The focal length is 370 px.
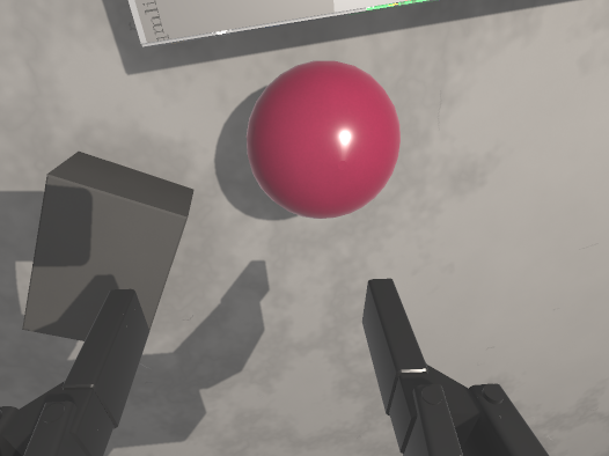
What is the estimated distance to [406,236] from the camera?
23.7 cm

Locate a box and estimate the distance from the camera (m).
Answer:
(101,243), 0.162 m

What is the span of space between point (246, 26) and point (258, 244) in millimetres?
117

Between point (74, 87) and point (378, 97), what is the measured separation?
0.136m

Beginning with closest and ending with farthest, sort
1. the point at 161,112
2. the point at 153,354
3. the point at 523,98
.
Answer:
1. the point at 161,112
2. the point at 523,98
3. the point at 153,354

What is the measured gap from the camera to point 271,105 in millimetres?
141

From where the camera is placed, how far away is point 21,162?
0.176 meters

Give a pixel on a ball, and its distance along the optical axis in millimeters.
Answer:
[323, 139], 133 millimeters

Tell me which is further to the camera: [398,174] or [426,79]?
[398,174]

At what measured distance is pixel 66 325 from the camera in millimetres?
177

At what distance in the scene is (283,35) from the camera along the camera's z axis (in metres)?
0.174

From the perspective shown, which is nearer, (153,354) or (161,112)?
(161,112)

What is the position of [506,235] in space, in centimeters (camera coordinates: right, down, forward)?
(13.3, 0.5, 25.1)

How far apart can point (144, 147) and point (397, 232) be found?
0.504 feet

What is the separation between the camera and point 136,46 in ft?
0.540

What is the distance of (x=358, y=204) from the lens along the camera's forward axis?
0.505 feet

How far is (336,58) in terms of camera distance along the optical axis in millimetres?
183

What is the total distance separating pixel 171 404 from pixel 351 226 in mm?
186

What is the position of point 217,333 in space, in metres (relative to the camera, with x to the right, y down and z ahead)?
(-0.058, 0.071, 0.244)
